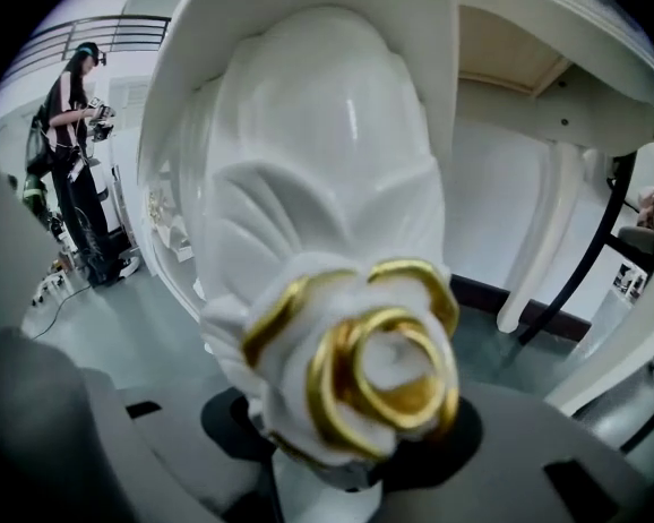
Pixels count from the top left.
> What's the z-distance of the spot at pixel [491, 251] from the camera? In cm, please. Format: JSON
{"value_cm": 40}
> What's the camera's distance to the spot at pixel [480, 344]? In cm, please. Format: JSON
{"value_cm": 38}
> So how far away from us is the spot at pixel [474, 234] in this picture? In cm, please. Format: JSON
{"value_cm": 41}
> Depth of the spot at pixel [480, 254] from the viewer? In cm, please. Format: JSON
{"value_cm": 42}
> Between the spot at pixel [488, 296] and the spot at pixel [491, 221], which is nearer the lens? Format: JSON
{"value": "spot at pixel [491, 221]"}
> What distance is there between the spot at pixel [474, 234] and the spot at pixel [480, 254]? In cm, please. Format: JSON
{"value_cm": 7}
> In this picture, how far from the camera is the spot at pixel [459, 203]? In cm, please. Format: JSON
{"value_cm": 41}
